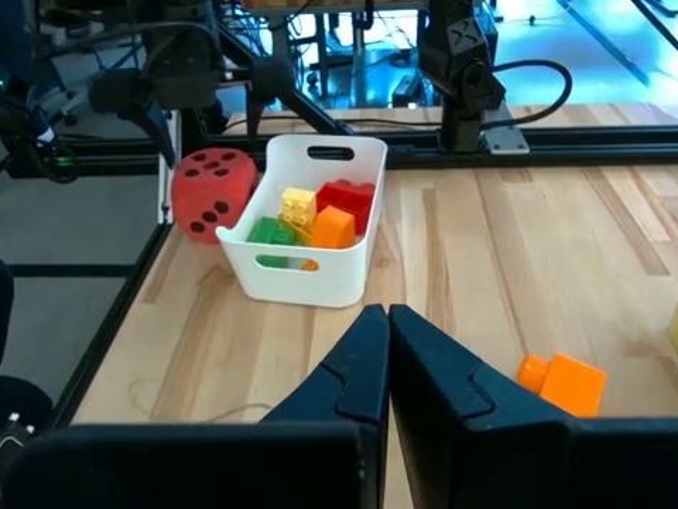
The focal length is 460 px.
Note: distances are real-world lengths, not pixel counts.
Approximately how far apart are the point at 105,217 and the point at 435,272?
1.93 metres

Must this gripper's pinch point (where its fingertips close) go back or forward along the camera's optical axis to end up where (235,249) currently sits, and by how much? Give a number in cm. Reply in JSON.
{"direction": "forward", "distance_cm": 29.3}

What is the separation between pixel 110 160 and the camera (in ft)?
2.16

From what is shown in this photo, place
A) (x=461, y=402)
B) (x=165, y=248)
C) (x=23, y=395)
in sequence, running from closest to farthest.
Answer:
(x=461, y=402) → (x=23, y=395) → (x=165, y=248)

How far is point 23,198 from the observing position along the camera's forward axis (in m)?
2.19

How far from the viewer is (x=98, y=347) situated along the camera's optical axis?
1.391 ft

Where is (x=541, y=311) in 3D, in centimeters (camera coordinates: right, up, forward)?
(18.9, -5.3, 42.2)

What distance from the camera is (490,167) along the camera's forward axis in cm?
60.5

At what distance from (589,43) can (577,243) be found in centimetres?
348.9

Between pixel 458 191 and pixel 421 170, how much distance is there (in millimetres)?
66

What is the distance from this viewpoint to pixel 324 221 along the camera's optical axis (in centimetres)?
46.1

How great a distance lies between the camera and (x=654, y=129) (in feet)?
2.02

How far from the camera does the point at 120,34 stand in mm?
382

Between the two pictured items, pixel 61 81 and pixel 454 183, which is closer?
pixel 454 183

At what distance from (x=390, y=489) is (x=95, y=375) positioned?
10.55 inches

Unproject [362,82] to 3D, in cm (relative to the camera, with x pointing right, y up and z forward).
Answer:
(13.8, 99.9, 266.1)

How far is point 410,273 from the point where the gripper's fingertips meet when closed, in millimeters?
366

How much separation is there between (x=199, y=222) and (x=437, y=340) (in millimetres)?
458

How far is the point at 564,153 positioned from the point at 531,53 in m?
3.05

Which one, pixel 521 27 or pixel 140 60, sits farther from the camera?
pixel 521 27

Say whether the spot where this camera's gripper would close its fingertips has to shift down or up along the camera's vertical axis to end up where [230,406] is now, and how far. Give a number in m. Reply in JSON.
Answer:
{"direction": "down", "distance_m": 0.105}

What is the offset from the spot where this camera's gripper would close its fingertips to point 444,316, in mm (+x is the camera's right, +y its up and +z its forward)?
(85, -39, 317)

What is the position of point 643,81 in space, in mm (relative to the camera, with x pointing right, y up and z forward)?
(1849, 1049, 2712)

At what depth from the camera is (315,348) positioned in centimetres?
40.8

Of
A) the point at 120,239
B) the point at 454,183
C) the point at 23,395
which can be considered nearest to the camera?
the point at 23,395

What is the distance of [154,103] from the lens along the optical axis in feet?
1.52

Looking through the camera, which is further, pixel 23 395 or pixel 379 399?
pixel 23 395
